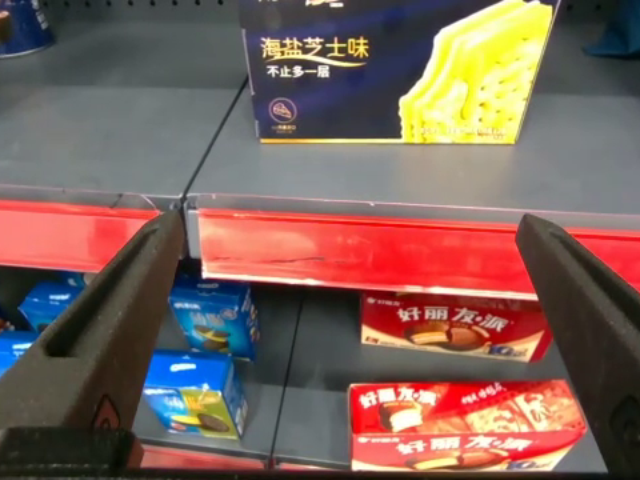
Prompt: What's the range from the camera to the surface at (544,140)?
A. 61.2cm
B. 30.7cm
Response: B. 30.7cm

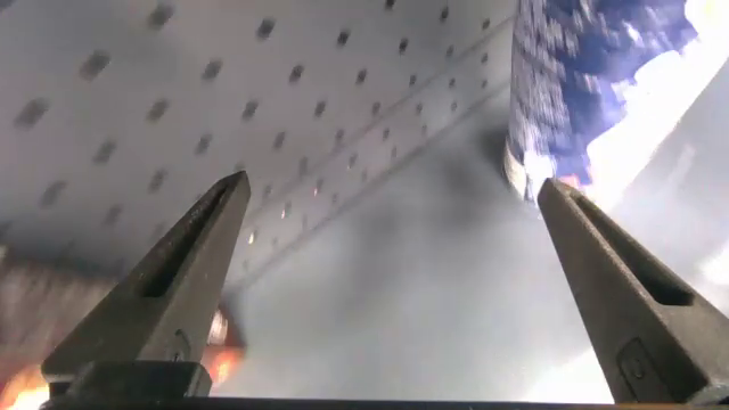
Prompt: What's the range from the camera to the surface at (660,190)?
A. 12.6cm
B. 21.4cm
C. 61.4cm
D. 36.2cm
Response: B. 21.4cm

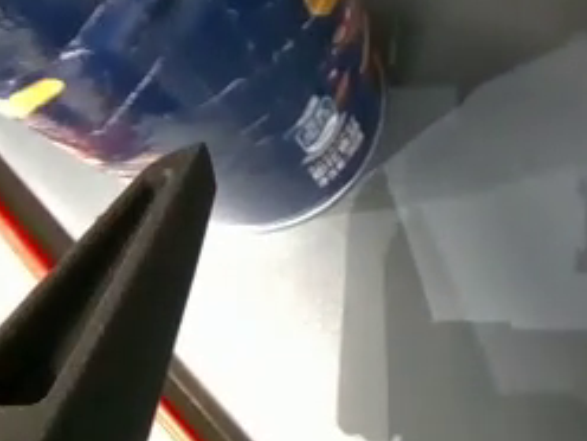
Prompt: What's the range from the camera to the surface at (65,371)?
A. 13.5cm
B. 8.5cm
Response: B. 8.5cm

